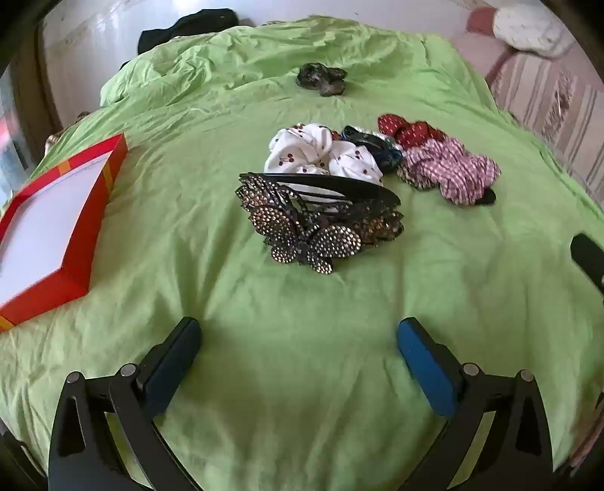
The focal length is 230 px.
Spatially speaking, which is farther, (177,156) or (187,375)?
(177,156)

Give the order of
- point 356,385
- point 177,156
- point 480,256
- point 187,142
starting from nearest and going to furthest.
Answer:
point 356,385
point 480,256
point 177,156
point 187,142

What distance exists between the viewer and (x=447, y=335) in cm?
9.4

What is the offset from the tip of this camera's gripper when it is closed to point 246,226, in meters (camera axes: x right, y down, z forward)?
(-0.034, -0.051, 0.016)

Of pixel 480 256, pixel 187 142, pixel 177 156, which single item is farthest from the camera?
pixel 187 142

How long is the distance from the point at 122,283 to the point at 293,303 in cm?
10.6

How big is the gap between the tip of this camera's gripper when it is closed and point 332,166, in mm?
99

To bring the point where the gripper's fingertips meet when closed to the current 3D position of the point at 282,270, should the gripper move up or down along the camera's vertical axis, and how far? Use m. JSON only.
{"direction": "up", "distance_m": 0.025}

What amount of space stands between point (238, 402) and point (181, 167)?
0.20m

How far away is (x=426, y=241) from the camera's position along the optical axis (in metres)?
0.14

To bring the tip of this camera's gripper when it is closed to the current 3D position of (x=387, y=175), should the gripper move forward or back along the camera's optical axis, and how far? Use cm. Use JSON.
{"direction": "forward", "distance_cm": 5.9}

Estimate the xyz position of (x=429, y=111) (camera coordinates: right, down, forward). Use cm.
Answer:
(25.7, -28.1, 34.6)

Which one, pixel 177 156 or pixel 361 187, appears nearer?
pixel 361 187

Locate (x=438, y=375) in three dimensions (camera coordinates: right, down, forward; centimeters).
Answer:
(4.8, 4.3, 6.2)

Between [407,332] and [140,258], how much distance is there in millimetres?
157

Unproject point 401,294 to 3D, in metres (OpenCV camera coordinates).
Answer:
(0.052, 0.022, 0.112)

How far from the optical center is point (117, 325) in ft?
0.30

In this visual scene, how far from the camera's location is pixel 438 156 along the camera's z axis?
0.16 meters

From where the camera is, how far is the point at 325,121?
26.3 cm

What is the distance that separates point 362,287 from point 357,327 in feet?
0.07

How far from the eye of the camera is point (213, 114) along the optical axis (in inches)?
11.51

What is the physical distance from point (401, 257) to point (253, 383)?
0.10m

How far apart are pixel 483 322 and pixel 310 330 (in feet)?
0.32

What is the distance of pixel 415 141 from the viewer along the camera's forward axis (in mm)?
201

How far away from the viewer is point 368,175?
143 mm

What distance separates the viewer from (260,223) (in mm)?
120

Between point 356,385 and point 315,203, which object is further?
point 315,203
